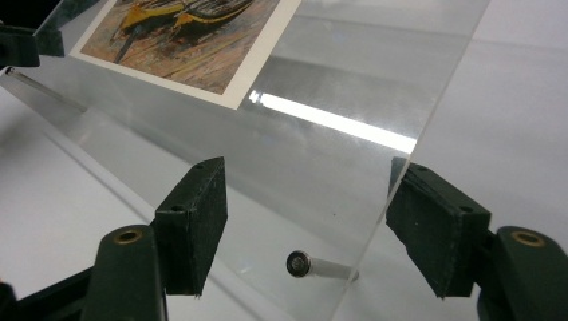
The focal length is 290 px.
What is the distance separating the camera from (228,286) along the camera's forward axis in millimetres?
156

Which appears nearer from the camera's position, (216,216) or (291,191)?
(216,216)

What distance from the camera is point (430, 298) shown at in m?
0.128

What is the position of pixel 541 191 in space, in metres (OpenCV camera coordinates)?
(0.126, 0.016, 0.141)

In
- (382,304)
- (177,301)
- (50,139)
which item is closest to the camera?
(382,304)

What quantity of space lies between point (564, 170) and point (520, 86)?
0.062 metres

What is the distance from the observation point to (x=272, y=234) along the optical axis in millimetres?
166

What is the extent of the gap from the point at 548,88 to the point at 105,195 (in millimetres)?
305

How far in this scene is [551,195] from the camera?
5.47 inches

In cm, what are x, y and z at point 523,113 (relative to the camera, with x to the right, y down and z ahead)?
(13.9, -2.7, 16.8)

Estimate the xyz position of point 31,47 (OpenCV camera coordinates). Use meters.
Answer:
(-0.195, -0.087, 0.223)

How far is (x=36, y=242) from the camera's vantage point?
0.211 meters

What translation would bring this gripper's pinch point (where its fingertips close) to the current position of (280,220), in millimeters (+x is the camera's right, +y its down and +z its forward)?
(-10, 28, 57)

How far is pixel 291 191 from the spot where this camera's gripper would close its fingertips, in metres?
0.065

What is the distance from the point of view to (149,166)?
22.4cm

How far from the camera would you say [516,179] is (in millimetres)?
147

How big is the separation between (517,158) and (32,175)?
14.40 inches

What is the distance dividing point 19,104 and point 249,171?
34.6 centimetres

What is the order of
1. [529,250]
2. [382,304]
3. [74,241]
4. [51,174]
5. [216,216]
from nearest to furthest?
[529,250]
[216,216]
[382,304]
[74,241]
[51,174]

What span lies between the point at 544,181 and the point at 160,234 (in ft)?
0.577

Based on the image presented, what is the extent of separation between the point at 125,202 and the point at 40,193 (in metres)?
0.095

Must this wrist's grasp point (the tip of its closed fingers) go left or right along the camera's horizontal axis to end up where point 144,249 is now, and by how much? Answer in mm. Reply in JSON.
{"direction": "left", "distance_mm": 38}

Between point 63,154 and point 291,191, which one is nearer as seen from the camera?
point 291,191

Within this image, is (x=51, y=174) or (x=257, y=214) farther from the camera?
(x=51, y=174)

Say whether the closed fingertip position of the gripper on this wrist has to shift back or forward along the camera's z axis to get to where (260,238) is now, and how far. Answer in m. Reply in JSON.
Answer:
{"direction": "forward", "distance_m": 0.054}

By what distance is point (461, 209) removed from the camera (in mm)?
70

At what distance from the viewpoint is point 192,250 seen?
0.231 ft
